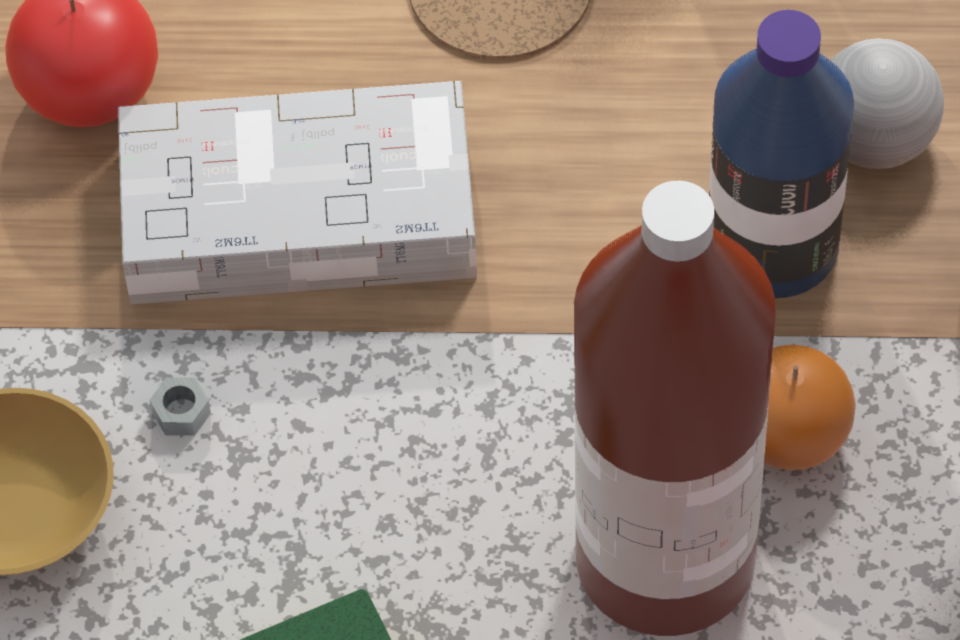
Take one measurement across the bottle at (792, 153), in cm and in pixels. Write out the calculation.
Actual size ~ 6.7 cm
Opposite edges: (711, 148), (848, 158)
Size in pixels = sqrt((848 - 711)**2 + (158 - 148)**2) = 137 px
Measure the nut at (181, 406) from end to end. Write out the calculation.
Actual size ~ 2.9 cm
Opposite edges: (151, 406), (209, 406)
Size in pixels = 209 - 151 = 58 px
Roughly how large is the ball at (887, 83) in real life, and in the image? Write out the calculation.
Actual size ~ 6.4 cm
Opposite edges: (880, 39), (902, 163)
Size in pixels = sqrt((902 - 880)**2 + (163 - 39)**2) = 126 px
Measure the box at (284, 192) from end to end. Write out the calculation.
Actual size ~ 17.7 cm
Opposite edges: (121, 205), (469, 179)
Size in pixels = sqrt((469 - 121)**2 + (205 - 179)**2) = 349 px
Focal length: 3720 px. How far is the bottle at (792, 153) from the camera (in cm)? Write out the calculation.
Distance from the camera = focal length * actual size / size in pixels = 3720 * 6.7 / 137 = 181.9 cm
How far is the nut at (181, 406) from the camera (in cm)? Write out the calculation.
Distance from the camera = focal length * actual size / size in pixels = 3720 * 2.9 / 58 = 186.0 cm
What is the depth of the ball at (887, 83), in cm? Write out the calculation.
Distance from the camera = focal length * actual size / size in pixels = 3720 * 6.4 / 126 = 189.0 cm
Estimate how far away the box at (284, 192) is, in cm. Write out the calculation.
Distance from the camera = focal length * actual size / size in pixels = 3720 * 17.7 / 349 = 188.7 cm
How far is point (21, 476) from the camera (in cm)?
184.8
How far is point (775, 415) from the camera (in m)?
1.800
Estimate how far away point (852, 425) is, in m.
1.823
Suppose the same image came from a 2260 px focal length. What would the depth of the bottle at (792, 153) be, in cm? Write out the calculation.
Distance from the camera = focal length * actual size / size in pixels = 2260 * 6.7 / 137 = 110.5 cm
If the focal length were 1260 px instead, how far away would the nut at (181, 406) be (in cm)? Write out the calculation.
Distance from the camera = focal length * actual size / size in pixels = 1260 * 2.9 / 58 = 63.0 cm
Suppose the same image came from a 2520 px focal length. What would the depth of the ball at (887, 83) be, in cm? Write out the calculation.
Distance from the camera = focal length * actual size / size in pixels = 2520 * 6.4 / 126 = 128.0 cm
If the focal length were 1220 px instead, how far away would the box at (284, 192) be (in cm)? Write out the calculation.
Distance from the camera = focal length * actual size / size in pixels = 1220 * 17.7 / 349 = 61.9 cm
